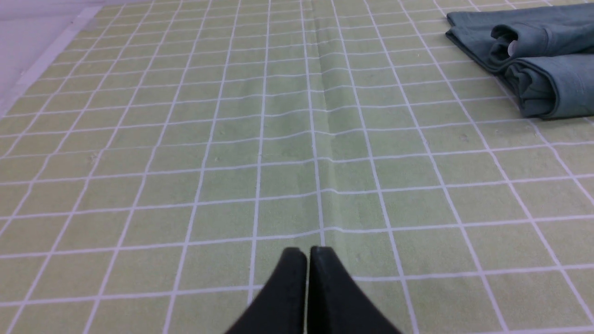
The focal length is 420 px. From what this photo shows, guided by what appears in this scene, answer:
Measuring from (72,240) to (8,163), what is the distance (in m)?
0.141

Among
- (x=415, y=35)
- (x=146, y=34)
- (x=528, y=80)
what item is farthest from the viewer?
(x=146, y=34)

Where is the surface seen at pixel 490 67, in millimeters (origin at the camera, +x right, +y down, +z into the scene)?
(198, -109, 436)

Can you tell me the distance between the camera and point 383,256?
0.893ft

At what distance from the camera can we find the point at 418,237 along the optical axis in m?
0.281

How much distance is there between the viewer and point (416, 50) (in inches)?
19.49

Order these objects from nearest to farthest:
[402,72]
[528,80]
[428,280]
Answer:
1. [428,280]
2. [528,80]
3. [402,72]

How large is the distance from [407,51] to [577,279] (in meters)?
0.323

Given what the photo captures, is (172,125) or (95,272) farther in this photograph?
(172,125)

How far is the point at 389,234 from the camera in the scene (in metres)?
0.285

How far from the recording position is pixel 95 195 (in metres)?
0.339

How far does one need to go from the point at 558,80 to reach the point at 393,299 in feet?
0.788

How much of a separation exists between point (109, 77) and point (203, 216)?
0.939 feet

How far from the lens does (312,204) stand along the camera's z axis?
31.1 cm

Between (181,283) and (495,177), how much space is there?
0.785 feet

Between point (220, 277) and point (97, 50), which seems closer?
point (220, 277)

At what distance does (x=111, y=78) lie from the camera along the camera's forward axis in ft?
1.632

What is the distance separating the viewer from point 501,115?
1.252 ft

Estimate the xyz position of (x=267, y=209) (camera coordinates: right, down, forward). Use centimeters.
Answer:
(-2.4, 2.8, 31.3)

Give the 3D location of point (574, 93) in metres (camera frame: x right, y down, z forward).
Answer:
(0.226, -0.065, 0.345)

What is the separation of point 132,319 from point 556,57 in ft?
1.333

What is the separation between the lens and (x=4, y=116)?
0.450 m
